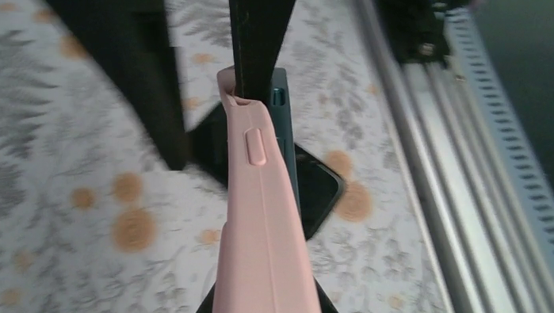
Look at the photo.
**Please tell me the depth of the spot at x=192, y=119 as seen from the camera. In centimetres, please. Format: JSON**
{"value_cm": 34.3}

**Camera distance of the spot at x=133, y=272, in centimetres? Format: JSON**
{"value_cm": 28.0}

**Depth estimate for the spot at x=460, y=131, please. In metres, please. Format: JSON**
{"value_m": 0.381}

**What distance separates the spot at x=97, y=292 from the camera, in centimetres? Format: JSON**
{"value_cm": 27.0}

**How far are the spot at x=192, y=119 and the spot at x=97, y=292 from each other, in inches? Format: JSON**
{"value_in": 7.0}

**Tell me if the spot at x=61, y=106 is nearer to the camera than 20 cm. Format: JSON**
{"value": false}

